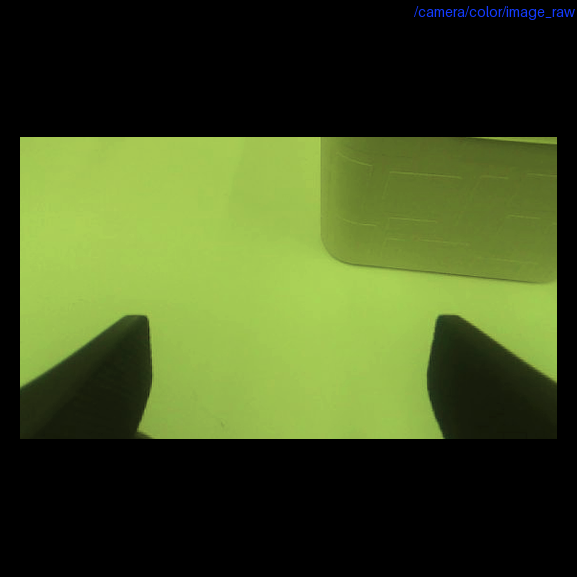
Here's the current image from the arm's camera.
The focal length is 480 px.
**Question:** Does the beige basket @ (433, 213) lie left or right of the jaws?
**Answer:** right

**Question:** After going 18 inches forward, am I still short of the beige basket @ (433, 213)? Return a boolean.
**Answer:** false

